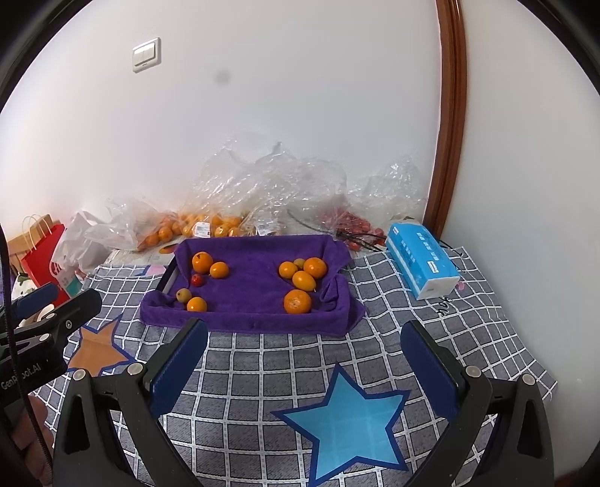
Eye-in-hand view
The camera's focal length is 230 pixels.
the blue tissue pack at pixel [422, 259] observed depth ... 36.2cm
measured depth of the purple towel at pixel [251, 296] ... 38.4cm
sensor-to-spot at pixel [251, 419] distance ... 21.7cm
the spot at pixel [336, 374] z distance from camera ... 27.5cm
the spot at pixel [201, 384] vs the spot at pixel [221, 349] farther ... The spot at pixel [221, 349]
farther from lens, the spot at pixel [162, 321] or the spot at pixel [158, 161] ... The spot at pixel [158, 161]
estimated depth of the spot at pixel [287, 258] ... 46.4cm
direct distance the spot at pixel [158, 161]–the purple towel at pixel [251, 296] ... 46.4cm
